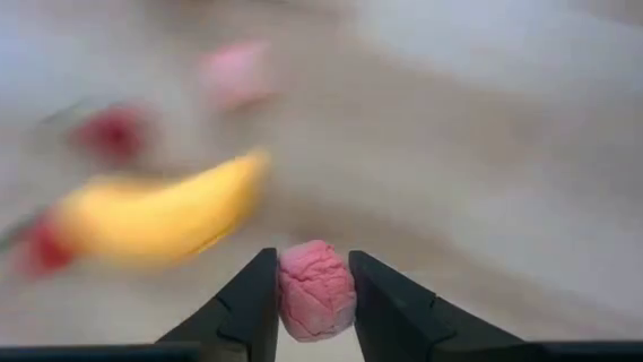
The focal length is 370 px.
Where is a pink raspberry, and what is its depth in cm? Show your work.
Location: (314, 290)
Edge pixels: (310, 242), (322, 338)
Apparent size = √((322 - 310)² + (338 - 242)²) = 97 px
Actual size ≈ 2.6 cm
Distance = focal length × actual size / apparent size = 370 × 2.6 / 97 = 9.9 cm
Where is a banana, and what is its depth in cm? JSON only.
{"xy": [159, 212], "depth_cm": 16.2}
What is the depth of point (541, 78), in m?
0.163
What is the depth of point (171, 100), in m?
0.185
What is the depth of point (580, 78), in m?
0.161
